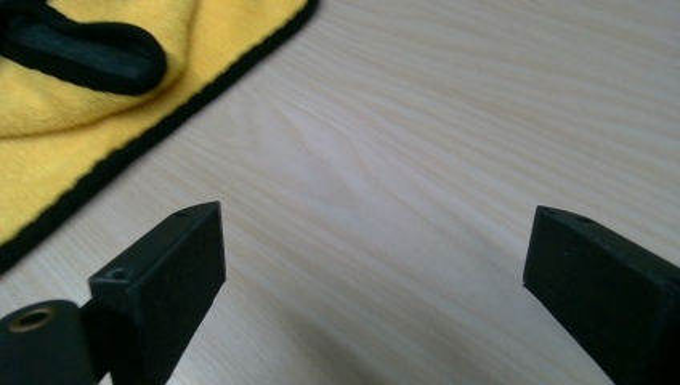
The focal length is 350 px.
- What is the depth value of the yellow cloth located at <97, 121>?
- About 7.0 inches
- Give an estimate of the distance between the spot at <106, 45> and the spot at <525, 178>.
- About 9.0 inches
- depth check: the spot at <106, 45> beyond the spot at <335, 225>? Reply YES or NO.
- YES
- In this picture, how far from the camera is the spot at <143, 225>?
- About 5.8 inches
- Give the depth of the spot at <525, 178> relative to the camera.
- About 6.0 inches
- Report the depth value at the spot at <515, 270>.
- About 5.2 inches
